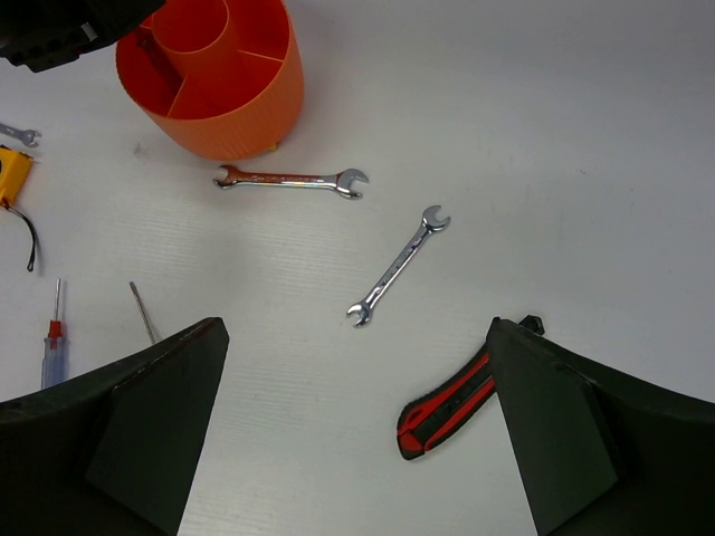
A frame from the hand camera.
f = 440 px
### Would the gripper still be short of the red-black utility knife after advancing 4 centimetres in the direction it points? Return a boolean.
True

### How far to the side of the end effector does the red-black utility knife lie? Reply in plain English.
Roughly 7.6 centimetres to the right.

